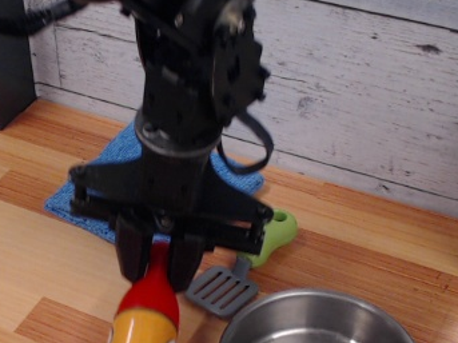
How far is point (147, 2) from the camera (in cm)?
26.6
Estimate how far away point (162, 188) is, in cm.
38.6
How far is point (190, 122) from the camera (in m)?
0.346
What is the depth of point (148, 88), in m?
0.350
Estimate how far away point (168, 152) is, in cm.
35.5
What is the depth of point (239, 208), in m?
0.400
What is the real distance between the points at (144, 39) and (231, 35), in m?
0.047
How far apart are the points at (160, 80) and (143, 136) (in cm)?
2.8
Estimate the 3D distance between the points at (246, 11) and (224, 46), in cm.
1.5
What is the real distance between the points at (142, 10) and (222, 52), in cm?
5.1
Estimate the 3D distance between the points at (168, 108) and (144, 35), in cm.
3.2
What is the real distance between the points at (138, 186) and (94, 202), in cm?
2.8
